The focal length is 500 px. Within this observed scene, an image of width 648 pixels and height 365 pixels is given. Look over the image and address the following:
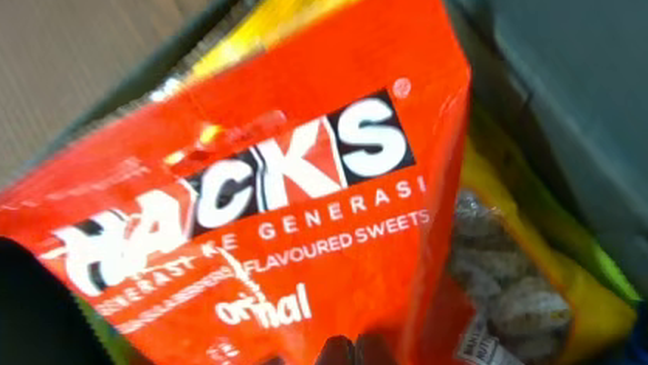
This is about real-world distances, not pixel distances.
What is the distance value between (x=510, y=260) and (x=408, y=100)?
7.3 cm

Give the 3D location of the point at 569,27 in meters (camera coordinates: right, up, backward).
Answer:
(0.061, 0.038, -0.122)

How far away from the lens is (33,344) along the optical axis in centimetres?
17.8

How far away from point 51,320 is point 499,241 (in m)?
0.162

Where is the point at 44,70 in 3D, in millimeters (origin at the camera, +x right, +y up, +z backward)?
(-141, 57, -261)

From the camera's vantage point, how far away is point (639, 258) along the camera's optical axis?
0.405 ft

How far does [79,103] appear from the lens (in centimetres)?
25.3

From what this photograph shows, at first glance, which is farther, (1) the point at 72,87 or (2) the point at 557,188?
(1) the point at 72,87

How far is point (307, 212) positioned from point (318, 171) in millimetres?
10

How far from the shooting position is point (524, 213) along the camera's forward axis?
0.529 ft

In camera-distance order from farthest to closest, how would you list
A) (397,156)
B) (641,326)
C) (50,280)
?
(50,280) > (641,326) > (397,156)

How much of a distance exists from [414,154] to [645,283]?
0.077 meters

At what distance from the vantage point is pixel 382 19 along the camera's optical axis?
0.336 feet

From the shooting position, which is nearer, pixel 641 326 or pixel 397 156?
pixel 397 156

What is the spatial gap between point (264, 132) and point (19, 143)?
202mm

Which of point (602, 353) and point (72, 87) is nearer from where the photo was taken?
point (602, 353)

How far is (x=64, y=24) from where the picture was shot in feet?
0.854

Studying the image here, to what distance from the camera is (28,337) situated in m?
0.178

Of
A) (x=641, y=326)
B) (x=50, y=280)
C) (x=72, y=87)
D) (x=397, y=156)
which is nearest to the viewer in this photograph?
(x=397, y=156)

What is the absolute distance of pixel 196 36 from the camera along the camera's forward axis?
0.143 metres

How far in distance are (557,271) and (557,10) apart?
0.077m

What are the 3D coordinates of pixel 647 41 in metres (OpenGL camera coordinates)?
(0.082, 0.036, -0.123)

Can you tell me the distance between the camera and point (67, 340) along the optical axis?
0.189m
